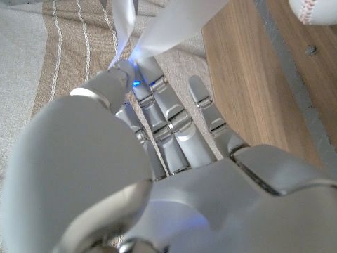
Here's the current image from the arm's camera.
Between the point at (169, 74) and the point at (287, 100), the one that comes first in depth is the point at (287, 100).
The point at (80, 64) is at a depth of 54.4 cm.
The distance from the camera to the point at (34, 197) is 3.6 cm.
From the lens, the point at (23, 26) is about 60.4 cm away.
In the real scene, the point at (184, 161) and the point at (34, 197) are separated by 8.4 cm, point to point.
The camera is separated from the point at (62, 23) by 60.2 cm.
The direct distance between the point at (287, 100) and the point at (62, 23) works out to 77.0 cm.
